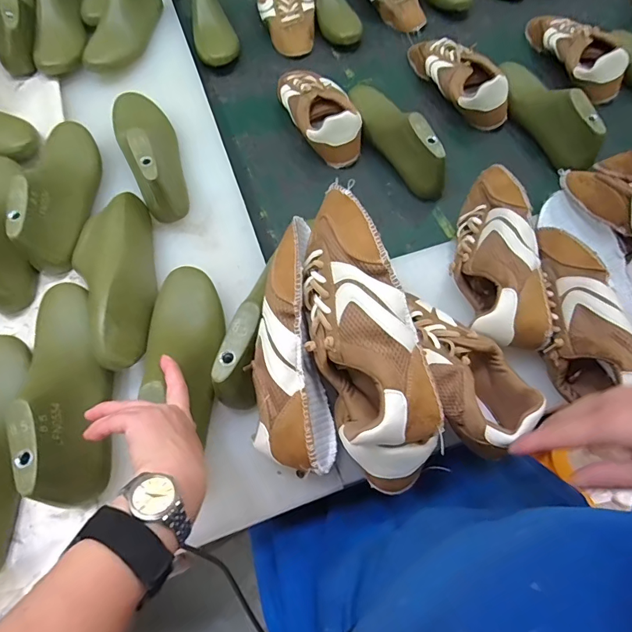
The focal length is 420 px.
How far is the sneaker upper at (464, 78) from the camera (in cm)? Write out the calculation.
Edge pixels: (418, 42), (504, 123)
Real size ≈ 21.2 cm
Size in pixels = √((504 − 418)² + (123 − 42)²) = 118 px
Depth = focal length × real size / size in pixels = 420 × 21.2 / 118 = 75.5 cm
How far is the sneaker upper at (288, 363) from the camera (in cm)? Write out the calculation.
Edge pixels: (292, 219), (326, 474)
Real size ≈ 25.2 cm
Size in pixels = √((326 − 292)² + (474 − 219)²) = 257 px
Depth = focal length × real size / size in pixels = 420 × 25.2 / 257 = 41.2 cm
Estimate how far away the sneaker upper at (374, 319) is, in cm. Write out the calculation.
Edge pixels: (321, 206), (413, 485)
Real size ≈ 26.7 cm
Size in pixels = √((413 − 321)² + (485 − 206)²) = 294 px
Depth = focal length × real size / size in pixels = 420 × 26.7 / 294 = 38.1 cm
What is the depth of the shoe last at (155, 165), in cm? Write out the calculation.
Edge pixels: (124, 92), (183, 218)
Real size ≈ 20.2 cm
Size in pixels = √((183 − 124)² + (218 − 92)²) = 139 px
Depth = focal length × real size / size in pixels = 420 × 20.2 / 139 = 61.0 cm
